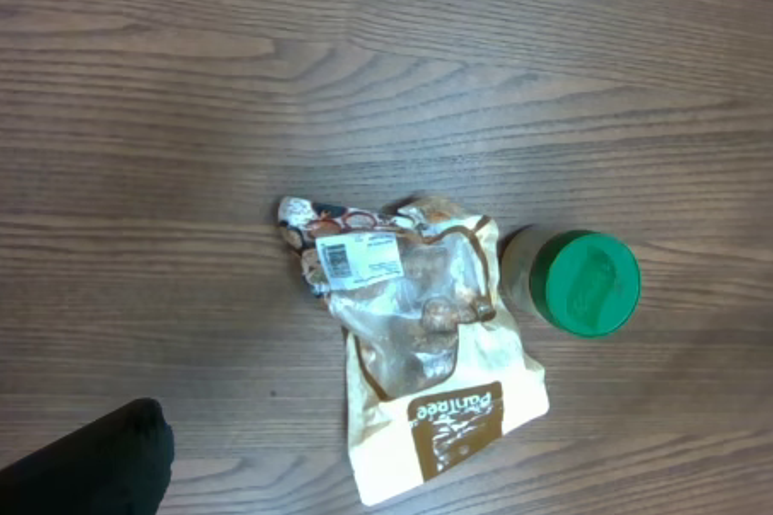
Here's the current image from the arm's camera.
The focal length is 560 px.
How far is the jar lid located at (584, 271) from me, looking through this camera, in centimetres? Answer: I'd estimate 34.1 centimetres.
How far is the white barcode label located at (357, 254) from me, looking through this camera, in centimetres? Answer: I'd estimate 34.6 centimetres.
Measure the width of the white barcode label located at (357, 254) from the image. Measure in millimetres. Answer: 34 millimetres, roughly.
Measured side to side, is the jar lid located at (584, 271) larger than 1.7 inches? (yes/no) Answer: yes
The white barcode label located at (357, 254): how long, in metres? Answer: It measures roughly 0.048 metres.
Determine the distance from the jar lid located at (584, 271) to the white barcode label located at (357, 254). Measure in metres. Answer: Roughly 0.141 metres in a straight line.
